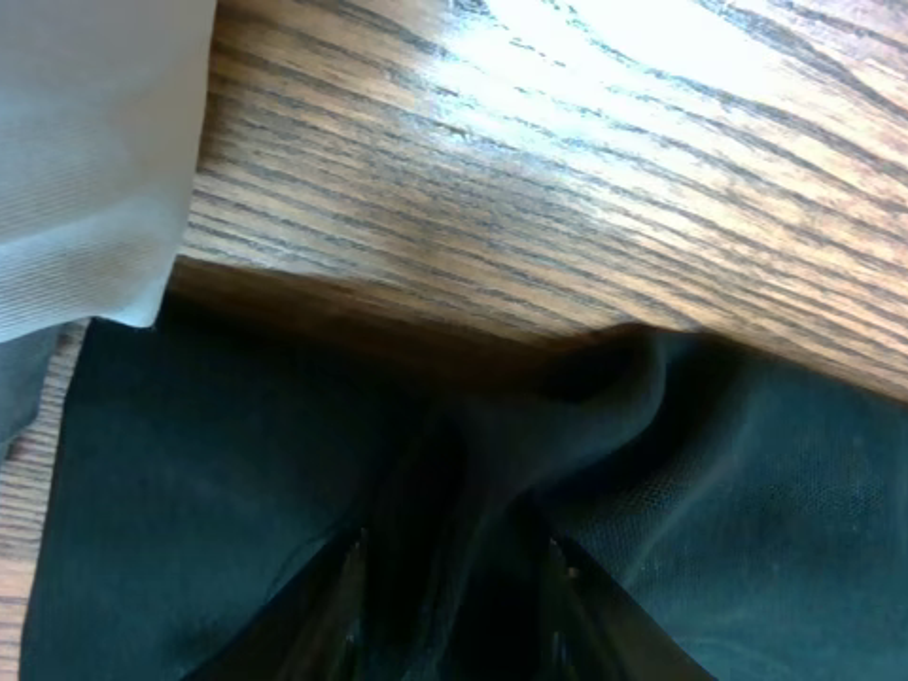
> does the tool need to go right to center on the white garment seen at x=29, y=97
no
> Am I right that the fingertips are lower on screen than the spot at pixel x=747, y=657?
no
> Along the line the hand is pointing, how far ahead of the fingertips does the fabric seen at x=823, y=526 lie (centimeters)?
about 4.4 cm
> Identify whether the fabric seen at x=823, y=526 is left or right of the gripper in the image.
right
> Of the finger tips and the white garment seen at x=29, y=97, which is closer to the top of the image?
the white garment seen at x=29, y=97
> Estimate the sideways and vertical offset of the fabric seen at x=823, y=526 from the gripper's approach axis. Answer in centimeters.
9.0 cm to the right / 3.5 cm down
